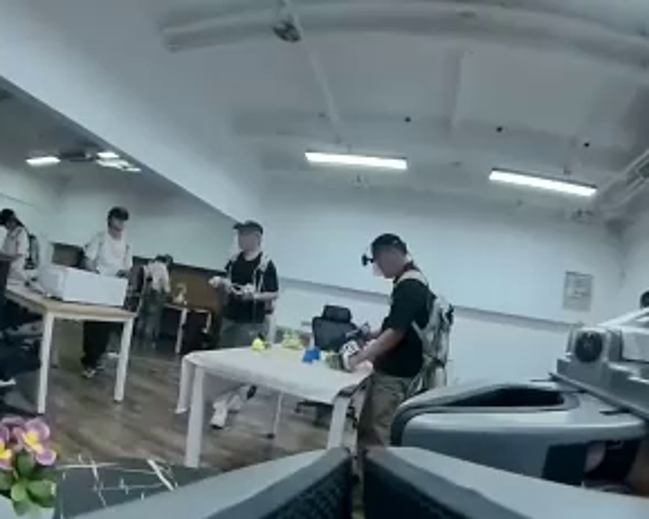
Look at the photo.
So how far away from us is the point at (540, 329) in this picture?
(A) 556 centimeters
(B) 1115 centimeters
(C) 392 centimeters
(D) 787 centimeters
(C) 392 centimeters
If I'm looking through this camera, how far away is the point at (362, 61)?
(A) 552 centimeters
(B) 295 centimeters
(B) 295 centimeters
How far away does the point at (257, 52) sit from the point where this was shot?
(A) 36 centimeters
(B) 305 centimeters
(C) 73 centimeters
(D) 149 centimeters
(B) 305 centimeters
